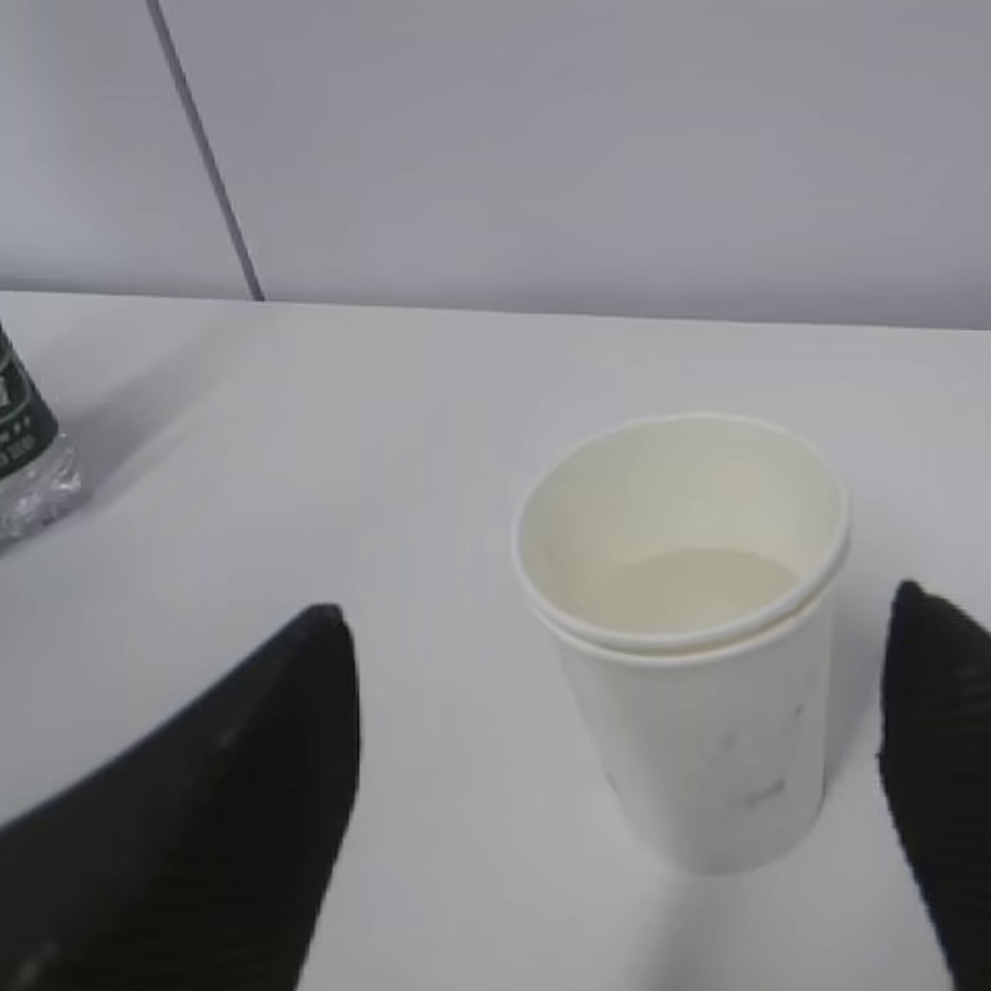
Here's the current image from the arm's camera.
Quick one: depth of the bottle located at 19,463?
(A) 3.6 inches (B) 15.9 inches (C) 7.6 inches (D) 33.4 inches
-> B
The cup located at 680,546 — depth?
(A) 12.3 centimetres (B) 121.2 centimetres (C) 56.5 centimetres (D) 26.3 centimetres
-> D
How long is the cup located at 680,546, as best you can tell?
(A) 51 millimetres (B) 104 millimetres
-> B
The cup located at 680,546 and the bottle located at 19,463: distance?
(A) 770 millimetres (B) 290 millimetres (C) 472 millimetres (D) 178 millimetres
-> B
